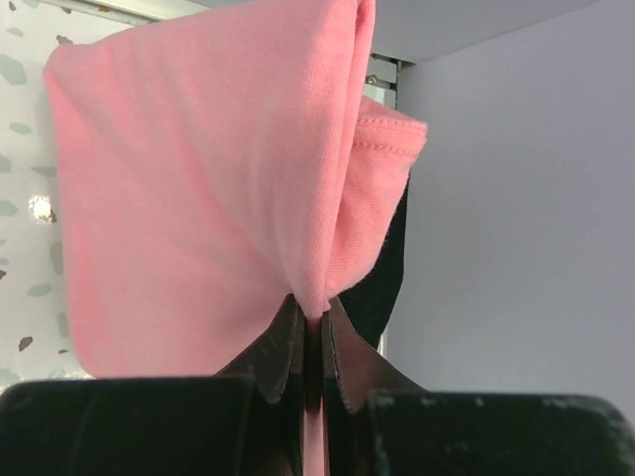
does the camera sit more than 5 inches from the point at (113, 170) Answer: Yes
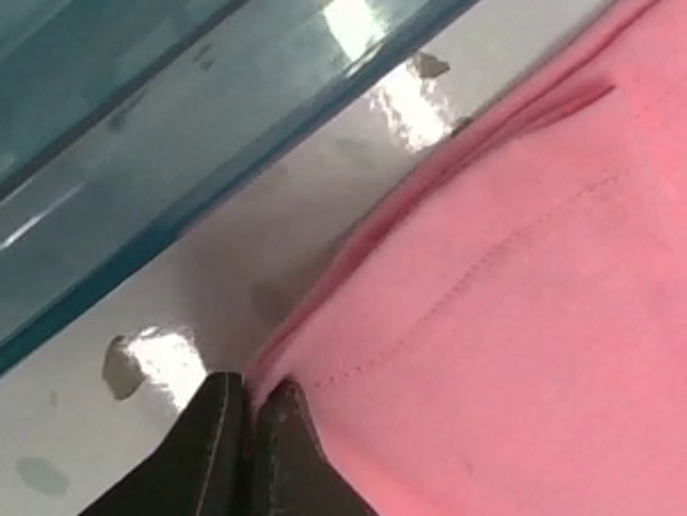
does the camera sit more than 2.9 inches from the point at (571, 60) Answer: Yes
